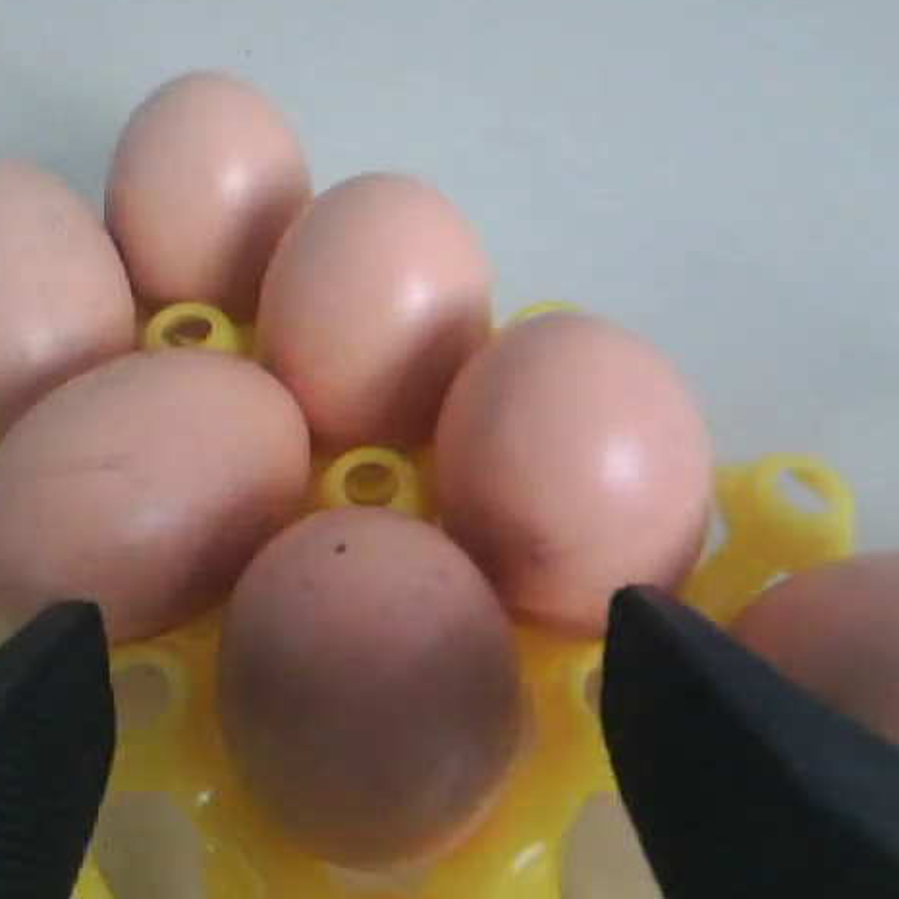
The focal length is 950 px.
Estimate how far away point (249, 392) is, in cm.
14.9
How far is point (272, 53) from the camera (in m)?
0.309
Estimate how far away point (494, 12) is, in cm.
31.3
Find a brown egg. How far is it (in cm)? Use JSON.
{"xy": [365, 678], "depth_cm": 11.3}
